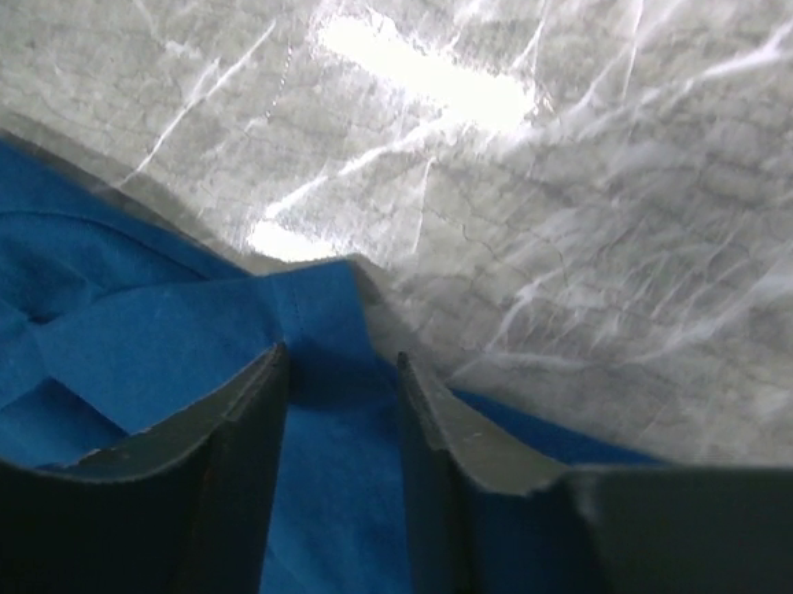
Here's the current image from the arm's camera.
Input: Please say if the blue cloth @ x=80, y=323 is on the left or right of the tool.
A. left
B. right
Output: A
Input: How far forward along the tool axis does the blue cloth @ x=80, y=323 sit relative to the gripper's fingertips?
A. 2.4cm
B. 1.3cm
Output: A
